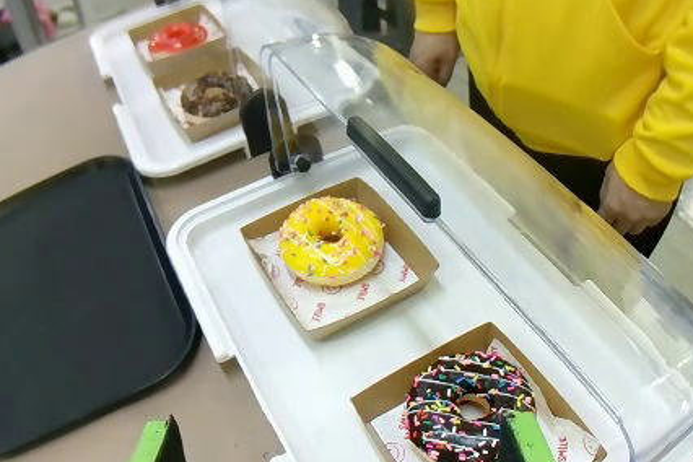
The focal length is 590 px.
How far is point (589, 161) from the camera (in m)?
0.680
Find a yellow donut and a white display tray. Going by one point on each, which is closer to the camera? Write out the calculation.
Yellow donut: at (332, 238), depth ~ 53.1 cm
White display tray: at (303, 378), depth ~ 46.2 cm
Depths: 46.2 < 53.1
Closer: white display tray
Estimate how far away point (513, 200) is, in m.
0.369
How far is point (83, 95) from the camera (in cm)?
78.9
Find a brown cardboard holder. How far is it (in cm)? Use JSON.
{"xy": [353, 189], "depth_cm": 57.9}
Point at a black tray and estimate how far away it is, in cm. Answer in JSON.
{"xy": [69, 316], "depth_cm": 51.8}
